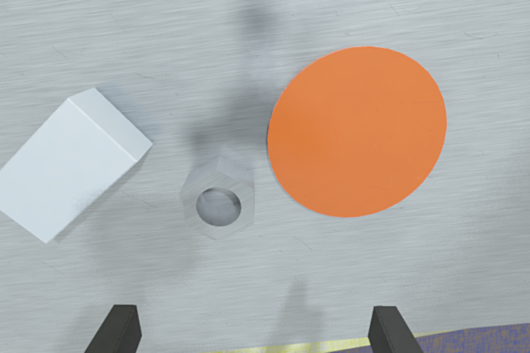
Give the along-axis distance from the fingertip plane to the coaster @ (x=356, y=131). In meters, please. 0.086 meters from the fingertips.
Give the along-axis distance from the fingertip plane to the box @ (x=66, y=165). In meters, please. 0.061 meters from the fingertips.
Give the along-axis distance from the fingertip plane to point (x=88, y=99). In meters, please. 0.075 meters from the fingertips.
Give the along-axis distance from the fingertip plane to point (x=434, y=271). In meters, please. 0.089 meters from the fingertips.
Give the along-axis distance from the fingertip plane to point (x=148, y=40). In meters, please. 0.090 meters from the fingertips.
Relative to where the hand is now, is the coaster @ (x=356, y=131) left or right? Right!
